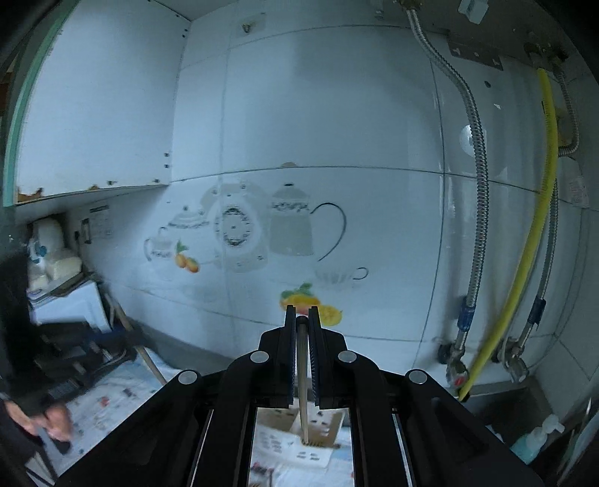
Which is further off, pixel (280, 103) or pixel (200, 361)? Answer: The farther one is pixel (200, 361).
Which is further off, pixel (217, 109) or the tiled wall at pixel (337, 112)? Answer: The farther one is pixel (217, 109).
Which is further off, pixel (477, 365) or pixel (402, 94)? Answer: The farther one is pixel (477, 365).
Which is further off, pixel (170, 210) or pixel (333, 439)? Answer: The farther one is pixel (170, 210).
